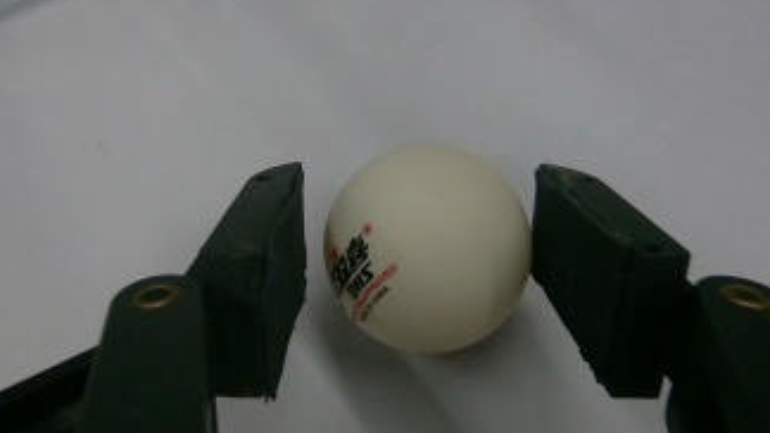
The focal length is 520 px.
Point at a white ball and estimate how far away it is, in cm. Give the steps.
Position in the image: (428, 236)
Opposite edges: (427, 146), (427, 353)
Size in pixels = 353 - 146 = 207 px
Actual size ≈ 3.3 cm
Distance = focal length · actual size / size in pixels = 520 · 3.3 / 207 = 8.3 cm
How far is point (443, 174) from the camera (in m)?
0.082
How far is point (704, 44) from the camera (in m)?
0.154
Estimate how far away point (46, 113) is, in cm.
13.8
